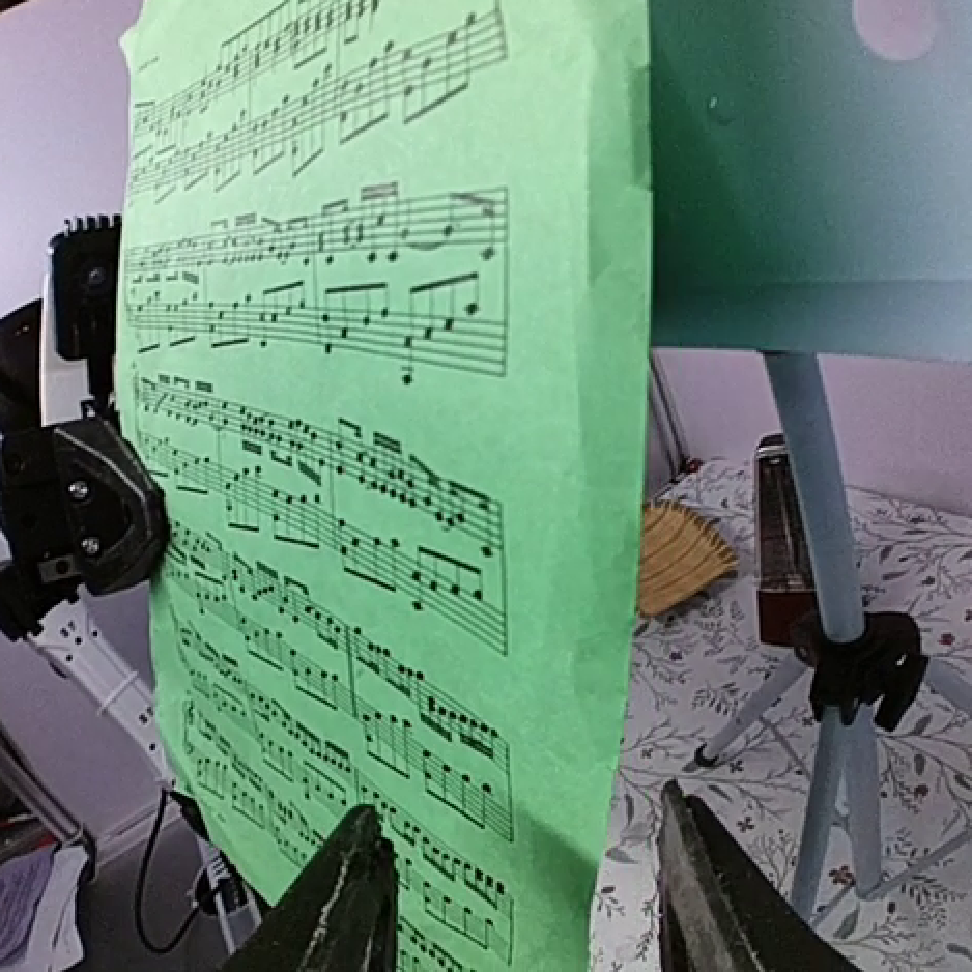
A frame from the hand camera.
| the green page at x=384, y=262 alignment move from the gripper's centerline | left 0.022 metres / up 0.071 metres |
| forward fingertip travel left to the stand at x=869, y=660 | 0.142 metres |
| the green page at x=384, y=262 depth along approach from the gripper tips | 0.050 metres |
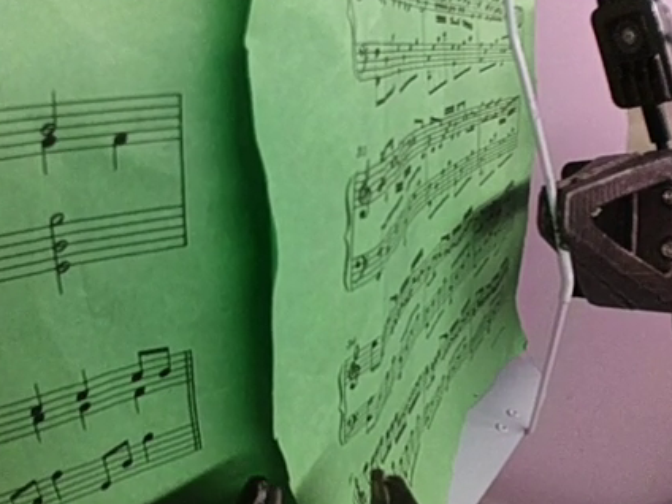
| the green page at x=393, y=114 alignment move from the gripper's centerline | right 0.016 metres / up 0.057 metres |
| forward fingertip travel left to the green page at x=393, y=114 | 0.059 metres |
